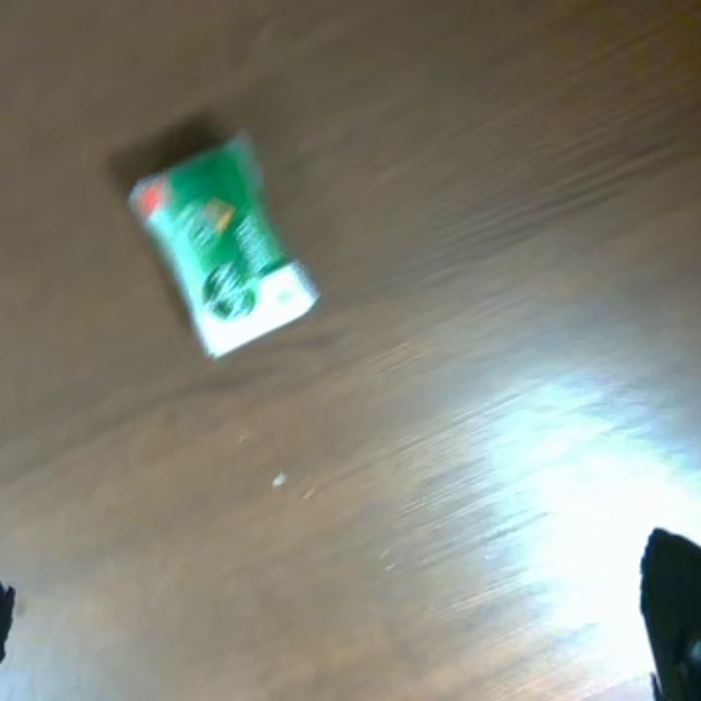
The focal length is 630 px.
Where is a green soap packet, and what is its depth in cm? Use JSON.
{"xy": [248, 291], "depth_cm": 29.8}
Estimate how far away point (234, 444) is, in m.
0.350
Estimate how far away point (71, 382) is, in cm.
33.8
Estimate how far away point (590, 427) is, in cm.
35.7
